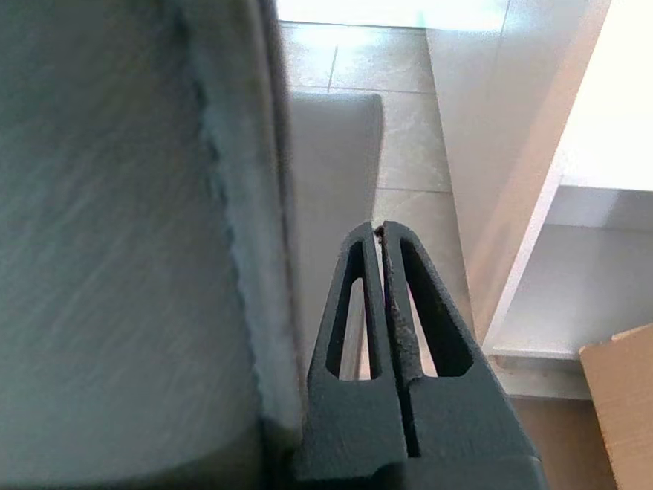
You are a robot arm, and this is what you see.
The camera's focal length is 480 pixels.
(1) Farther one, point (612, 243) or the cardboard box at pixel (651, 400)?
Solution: Point (612, 243)
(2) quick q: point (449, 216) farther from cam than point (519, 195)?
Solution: Yes
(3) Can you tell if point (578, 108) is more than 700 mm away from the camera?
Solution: No
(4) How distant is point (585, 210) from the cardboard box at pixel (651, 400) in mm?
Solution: Approx. 481 mm
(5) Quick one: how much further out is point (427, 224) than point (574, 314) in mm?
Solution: Approx. 357 mm
